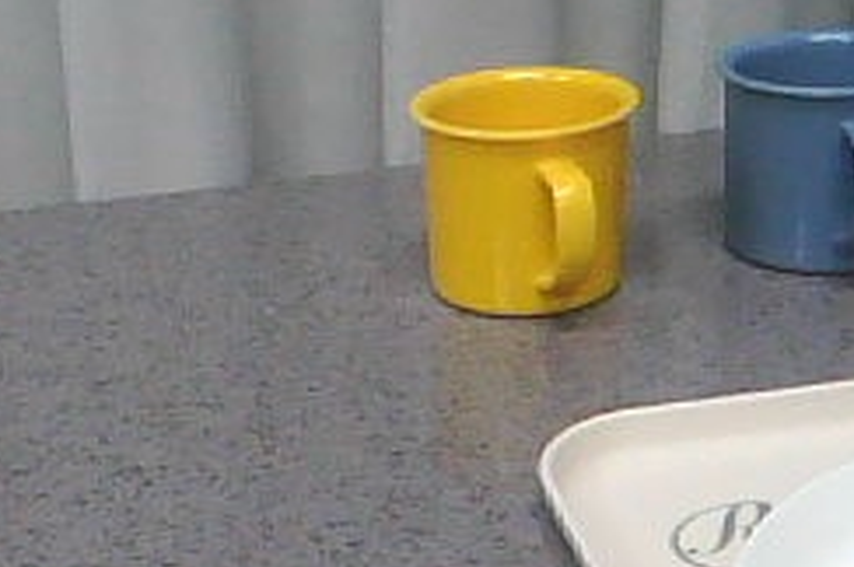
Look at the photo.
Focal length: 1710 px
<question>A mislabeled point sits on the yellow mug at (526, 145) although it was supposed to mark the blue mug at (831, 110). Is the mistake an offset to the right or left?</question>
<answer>Left</answer>
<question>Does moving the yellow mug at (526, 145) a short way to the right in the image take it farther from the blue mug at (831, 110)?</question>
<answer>No</answer>
